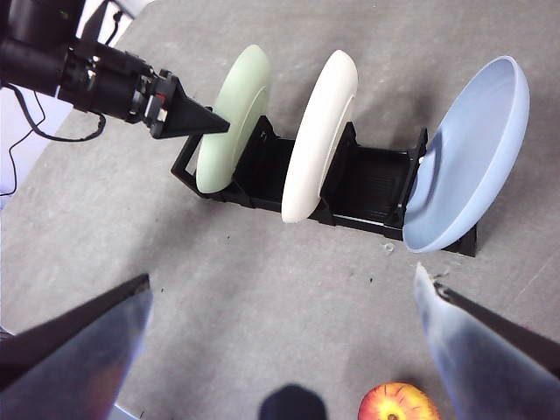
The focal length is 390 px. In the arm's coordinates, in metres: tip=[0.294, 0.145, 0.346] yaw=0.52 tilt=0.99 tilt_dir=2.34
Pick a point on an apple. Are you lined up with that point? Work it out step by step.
Apple: at (398, 405)
Where the gripper would land, going straight down: (390, 396)
Gap right in the image ≈ 0.006 m
Gap up in the image ≈ -0.007 m
Image right, in the arm's axes = (cos(yaw), sin(yaw)) = (cos(0.52), sin(0.52)) = (0.868, 0.497)
Image up, in the arm's axes = (-sin(yaw), cos(yaw)) = (-0.497, 0.868)
Move = gap right × image right + gap up × image up = 0.006 × (0.868, 0.497) + (-0.007) × (-0.497, 0.868) = (0.009, -0.003) m
New position = tip + move = (0.294, 0.145) + (0.009, -0.003) = (0.303, 0.142) m
Distance to move = √(0.009² + (-0.003)²) = 0.009 m
Lined up (within 0.02 m)? 0.009 < 0.02, so yes
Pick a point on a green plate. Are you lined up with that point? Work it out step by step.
Green plate: at (234, 115)
Where the gripper would land, going straight down: (390, 396)
Gap right in the image ≈ -0.119 m
Gap up in the image ≈ 0.278 m
Image right, in the arm's axes = (cos(yaw), sin(yaw)) = (cos(0.52), sin(0.52)) = (0.868, 0.497)
Image up, in the arm's axes = (-sin(yaw), cos(yaw)) = (-0.497, 0.868)
Move = gap right × image right + gap up × image up = -0.119 × (0.868, 0.497) + 0.278 × (-0.497, 0.868) = (-0.241, 0.182) m
New position = tip + move = (0.294, 0.145) + (-0.241, 0.182) = (0.053, 0.327) m
Distance to move = √((-0.241)² + 0.182²) = 0.302 m
Lined up (within 0.02 m)? 0.302 ≥ 0.02, so no
